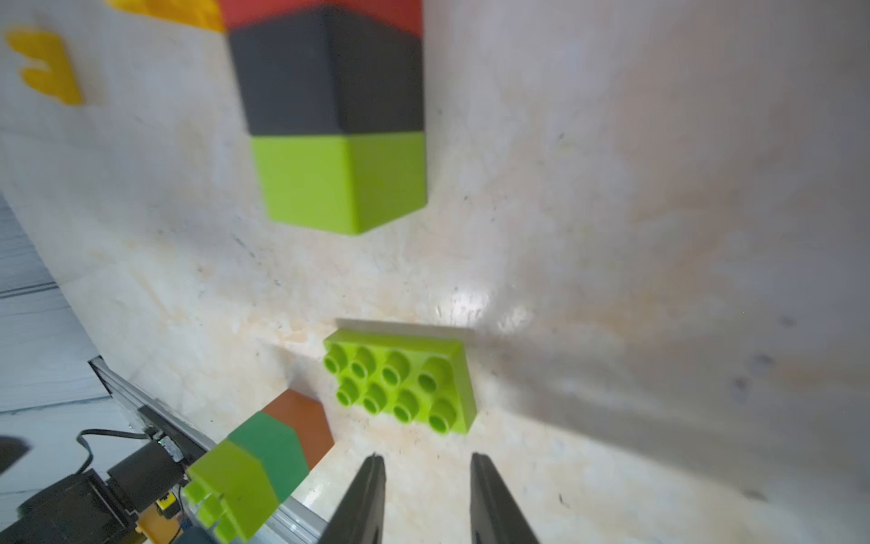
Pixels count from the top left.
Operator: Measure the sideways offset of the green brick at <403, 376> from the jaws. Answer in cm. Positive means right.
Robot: -1.0
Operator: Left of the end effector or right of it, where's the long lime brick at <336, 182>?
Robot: left
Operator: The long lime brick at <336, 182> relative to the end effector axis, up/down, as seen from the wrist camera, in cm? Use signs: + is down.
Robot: -7.8
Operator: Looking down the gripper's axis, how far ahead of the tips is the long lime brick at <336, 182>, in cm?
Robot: 0.5
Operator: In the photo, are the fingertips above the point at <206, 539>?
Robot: yes
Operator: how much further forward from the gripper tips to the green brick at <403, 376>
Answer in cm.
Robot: 2.2
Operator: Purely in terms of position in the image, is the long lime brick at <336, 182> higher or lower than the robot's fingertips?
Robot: higher
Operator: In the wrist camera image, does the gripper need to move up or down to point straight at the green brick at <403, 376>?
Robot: up
